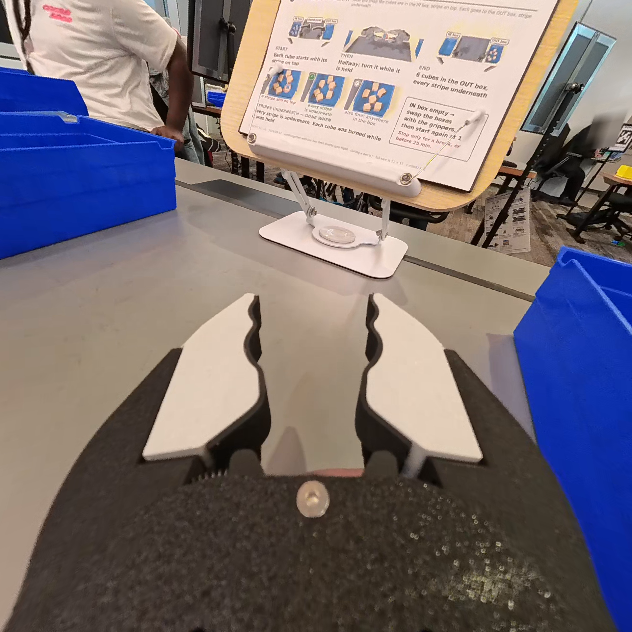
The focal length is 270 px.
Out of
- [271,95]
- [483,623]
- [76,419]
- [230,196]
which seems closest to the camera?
[483,623]

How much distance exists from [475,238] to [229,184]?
2276 mm

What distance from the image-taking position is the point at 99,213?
1.147 feet

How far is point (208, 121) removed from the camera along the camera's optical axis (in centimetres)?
364.9

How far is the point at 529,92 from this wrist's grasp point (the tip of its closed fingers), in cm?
29.9

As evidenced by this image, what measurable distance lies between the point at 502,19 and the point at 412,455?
0.39 meters

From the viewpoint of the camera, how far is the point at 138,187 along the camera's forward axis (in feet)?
1.25

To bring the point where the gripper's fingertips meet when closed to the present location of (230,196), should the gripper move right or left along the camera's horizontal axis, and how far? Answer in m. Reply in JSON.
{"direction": "left", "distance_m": 0.178}

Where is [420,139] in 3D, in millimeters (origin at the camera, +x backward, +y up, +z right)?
(-274, 182, 108)

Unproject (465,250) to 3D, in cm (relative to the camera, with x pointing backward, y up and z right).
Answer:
(-50.2, 12.4, 28.4)

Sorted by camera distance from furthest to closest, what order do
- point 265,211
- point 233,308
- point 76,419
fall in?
point 265,211 → point 76,419 → point 233,308

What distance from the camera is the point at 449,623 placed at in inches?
1.45

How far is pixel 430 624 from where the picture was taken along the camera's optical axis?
0.04m

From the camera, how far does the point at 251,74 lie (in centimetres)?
33.4

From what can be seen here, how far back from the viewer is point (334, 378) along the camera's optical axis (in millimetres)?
226

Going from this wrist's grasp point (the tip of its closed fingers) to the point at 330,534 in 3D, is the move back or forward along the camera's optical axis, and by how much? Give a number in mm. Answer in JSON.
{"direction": "back", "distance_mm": 99}

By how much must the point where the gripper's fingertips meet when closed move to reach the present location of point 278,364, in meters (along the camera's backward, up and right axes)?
(-0.085, -0.051, -0.031)

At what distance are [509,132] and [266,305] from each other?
11.50 inches

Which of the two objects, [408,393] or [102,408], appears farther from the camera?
[102,408]

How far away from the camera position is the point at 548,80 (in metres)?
1.03

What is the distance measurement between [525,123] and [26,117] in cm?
160.9

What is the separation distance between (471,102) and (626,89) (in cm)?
655.5

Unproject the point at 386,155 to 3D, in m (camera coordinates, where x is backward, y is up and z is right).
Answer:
(-0.284, 0.172, 0.076)

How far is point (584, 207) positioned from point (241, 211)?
629.8 cm

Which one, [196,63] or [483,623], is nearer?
[483,623]

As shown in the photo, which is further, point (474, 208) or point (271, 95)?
point (474, 208)

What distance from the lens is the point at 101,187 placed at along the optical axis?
1.107 feet
